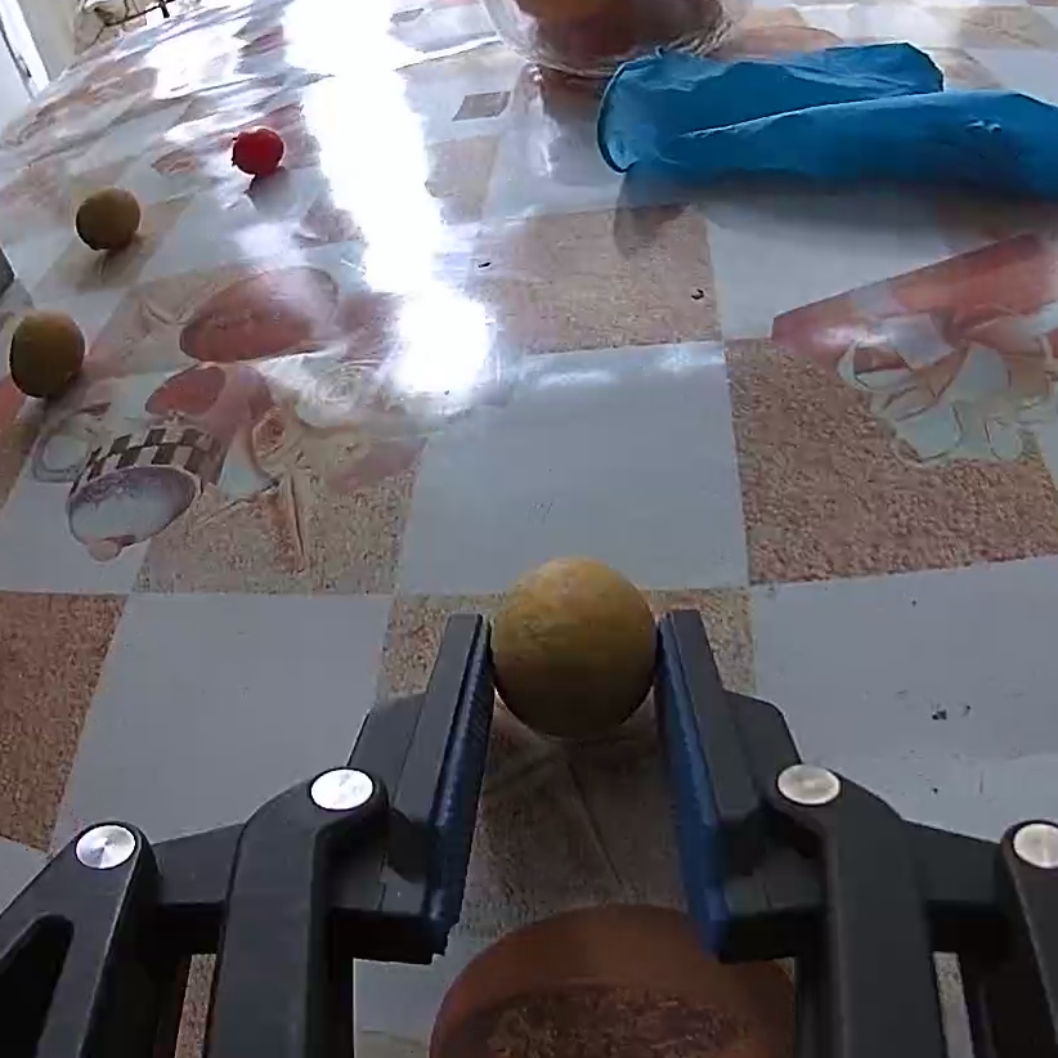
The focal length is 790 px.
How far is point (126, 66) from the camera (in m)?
0.507
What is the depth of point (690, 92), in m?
0.231
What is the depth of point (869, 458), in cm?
15.3
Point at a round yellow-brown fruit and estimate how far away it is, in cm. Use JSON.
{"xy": [574, 648], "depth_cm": 10.7}
